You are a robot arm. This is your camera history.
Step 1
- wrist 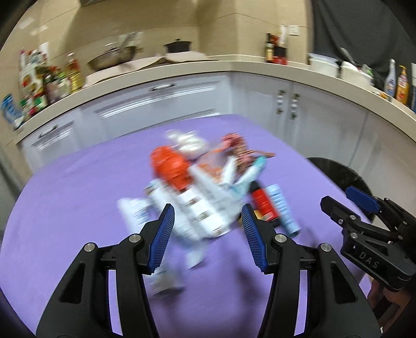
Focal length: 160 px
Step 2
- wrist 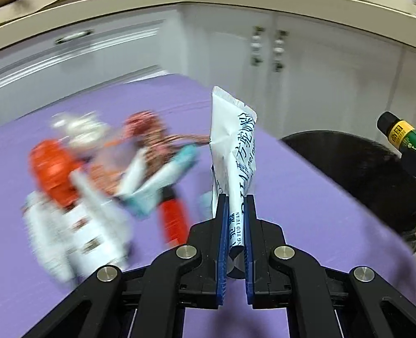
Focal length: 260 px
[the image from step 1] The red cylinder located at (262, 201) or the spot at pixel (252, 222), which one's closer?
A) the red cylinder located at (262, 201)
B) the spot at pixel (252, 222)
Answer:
B
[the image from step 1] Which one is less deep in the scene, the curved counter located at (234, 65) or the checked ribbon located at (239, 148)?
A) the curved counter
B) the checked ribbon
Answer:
B
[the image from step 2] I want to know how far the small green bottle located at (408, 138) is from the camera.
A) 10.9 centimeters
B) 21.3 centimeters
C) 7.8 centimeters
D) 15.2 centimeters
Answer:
D
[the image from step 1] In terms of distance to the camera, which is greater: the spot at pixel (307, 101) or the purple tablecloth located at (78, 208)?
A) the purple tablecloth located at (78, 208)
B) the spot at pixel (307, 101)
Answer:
B
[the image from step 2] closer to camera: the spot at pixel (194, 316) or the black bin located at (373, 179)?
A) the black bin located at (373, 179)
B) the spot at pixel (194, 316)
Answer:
B
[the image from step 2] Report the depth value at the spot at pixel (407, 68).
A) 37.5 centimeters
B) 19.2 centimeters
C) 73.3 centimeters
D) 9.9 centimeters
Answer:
A
